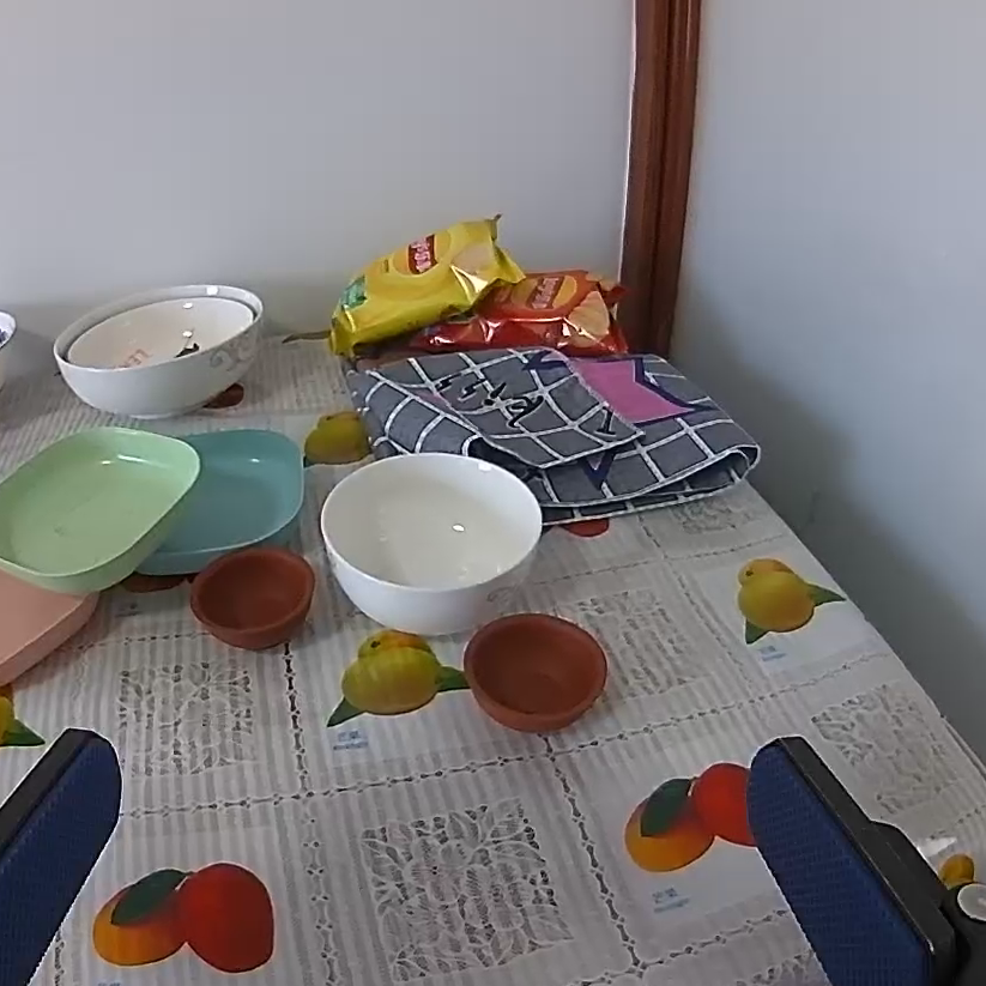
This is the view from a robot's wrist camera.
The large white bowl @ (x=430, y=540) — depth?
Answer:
It's roughly 45cm from the lens.
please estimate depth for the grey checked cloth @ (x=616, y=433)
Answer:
Looks like 53cm.
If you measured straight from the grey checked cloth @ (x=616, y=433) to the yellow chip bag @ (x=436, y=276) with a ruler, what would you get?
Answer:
Somewhere around 22cm.
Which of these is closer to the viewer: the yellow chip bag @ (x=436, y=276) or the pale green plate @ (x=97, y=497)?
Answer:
The pale green plate, I think.
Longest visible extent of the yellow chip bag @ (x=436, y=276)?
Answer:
17cm.
